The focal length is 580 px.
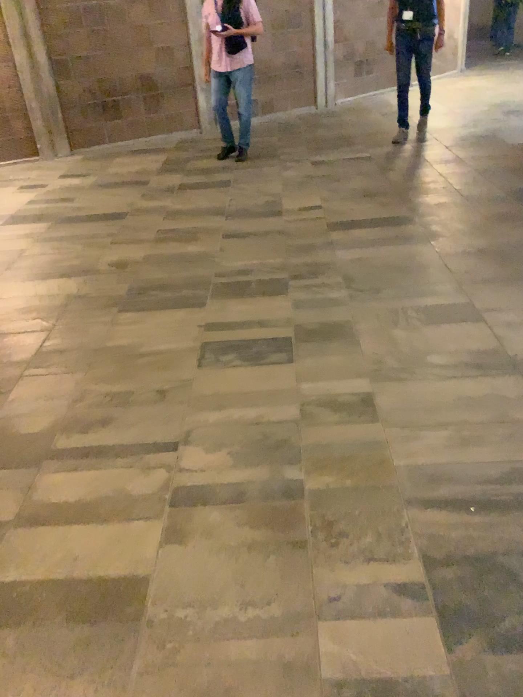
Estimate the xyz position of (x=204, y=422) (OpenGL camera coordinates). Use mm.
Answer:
(-220, -318, -2279)

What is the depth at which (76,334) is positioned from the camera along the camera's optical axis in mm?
3006

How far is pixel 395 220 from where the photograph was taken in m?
4.12

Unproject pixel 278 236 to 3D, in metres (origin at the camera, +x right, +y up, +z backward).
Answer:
(0.12, 0.72, -4.03)

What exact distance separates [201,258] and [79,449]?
188 cm

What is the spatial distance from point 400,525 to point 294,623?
454 mm

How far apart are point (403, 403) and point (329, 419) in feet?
0.99

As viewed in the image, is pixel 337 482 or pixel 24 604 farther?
pixel 337 482

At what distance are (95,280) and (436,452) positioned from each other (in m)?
2.41

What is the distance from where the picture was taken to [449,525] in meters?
1.73

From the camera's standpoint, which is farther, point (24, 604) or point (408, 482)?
point (408, 482)

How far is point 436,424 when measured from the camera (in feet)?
7.01

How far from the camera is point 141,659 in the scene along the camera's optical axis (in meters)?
1.45

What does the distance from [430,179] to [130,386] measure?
348 centimetres

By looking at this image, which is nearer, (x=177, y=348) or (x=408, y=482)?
(x=408, y=482)

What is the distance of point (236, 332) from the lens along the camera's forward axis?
9.48 ft

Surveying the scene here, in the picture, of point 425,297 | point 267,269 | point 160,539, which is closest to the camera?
point 160,539

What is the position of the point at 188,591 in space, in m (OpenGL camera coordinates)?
(-0.20, -0.69, -1.61)

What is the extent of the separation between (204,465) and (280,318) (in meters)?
1.12

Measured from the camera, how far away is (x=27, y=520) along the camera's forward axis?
1.90 meters

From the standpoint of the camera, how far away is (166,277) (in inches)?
140

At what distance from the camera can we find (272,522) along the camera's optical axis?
1799 millimetres

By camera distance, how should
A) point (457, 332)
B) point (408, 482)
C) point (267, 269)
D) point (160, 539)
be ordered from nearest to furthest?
point (160, 539), point (408, 482), point (457, 332), point (267, 269)
